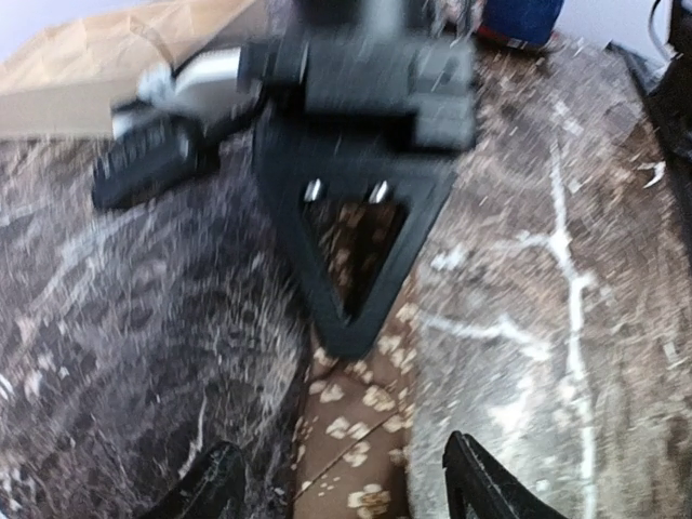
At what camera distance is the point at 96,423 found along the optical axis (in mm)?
130

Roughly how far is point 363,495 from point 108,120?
27.9 cm

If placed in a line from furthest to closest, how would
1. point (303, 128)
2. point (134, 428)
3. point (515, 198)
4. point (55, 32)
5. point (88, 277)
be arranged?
point (55, 32)
point (515, 198)
point (88, 277)
point (134, 428)
point (303, 128)

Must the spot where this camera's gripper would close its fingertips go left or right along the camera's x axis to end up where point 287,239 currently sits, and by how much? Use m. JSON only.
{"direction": "left", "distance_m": 0.019}

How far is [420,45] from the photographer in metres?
0.082

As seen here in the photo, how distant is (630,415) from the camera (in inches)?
5.11

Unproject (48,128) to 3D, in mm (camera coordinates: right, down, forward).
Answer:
(-247, -114, 236)

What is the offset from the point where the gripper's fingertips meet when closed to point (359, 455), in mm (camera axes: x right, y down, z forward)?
(5, 10, 18)

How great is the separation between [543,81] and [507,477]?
350 mm

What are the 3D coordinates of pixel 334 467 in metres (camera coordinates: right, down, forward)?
(-0.001, 0.068, 0.109)

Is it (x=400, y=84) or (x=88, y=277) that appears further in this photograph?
(x=88, y=277)

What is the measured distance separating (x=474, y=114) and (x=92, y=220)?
0.212 meters

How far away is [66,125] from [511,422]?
357 mm

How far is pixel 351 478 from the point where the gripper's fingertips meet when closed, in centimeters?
2.2

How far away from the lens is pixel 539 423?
133 mm

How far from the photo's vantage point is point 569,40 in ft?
1.211

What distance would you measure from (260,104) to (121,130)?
55mm

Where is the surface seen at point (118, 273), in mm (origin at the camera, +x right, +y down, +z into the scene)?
(-115, 6, 172)

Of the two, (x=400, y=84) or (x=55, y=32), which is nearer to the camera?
(x=400, y=84)

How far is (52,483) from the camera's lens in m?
0.111

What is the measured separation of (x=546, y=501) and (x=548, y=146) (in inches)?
8.96

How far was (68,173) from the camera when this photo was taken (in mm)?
216

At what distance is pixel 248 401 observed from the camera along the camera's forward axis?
14.0cm

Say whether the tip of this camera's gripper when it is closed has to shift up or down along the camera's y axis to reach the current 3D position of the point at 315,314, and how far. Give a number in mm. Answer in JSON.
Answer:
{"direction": "up", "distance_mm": 35}

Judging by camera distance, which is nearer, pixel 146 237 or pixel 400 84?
pixel 400 84

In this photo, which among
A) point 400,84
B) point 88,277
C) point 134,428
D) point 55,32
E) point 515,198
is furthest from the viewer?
point 55,32

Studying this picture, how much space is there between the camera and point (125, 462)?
4.81 inches
